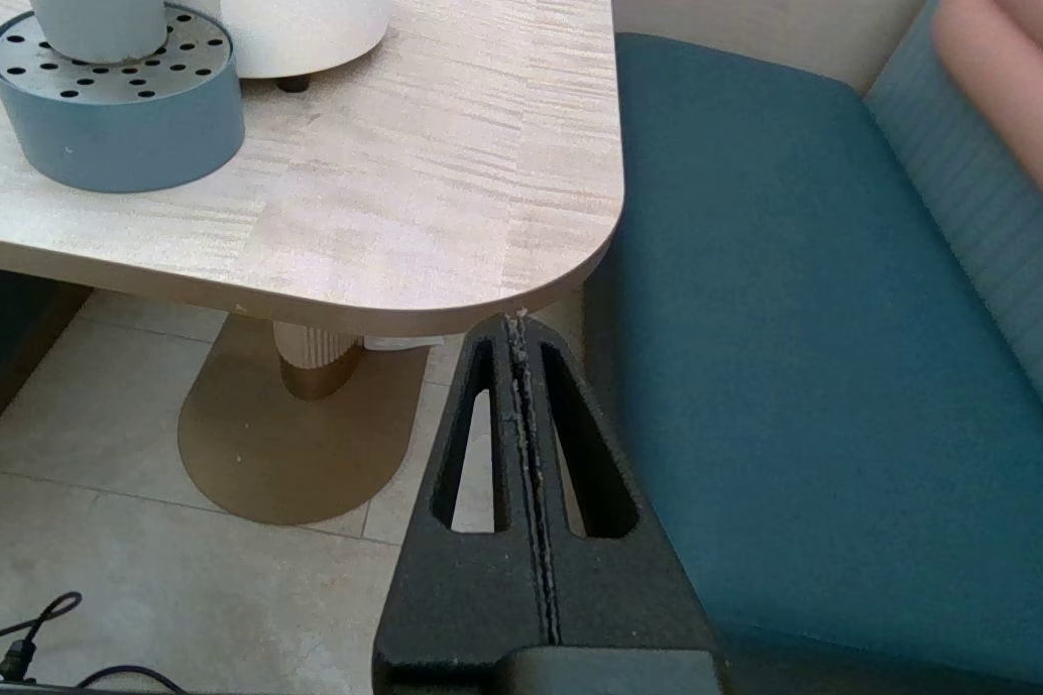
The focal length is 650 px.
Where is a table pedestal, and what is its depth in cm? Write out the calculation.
Position in the image: (290, 457)
Edge pixels: (183, 406), (406, 446)
Size in pixels = sqrt((406 - 183)^2 + (446 - 406)^2) = 227 px
Physical size: about 38.8 cm
Depth = focal length * physical size / size in pixels = 650 * 38.8 / 227 = 111.1 cm
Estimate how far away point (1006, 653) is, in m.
0.582
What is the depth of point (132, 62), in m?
0.341
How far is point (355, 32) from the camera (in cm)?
42.6
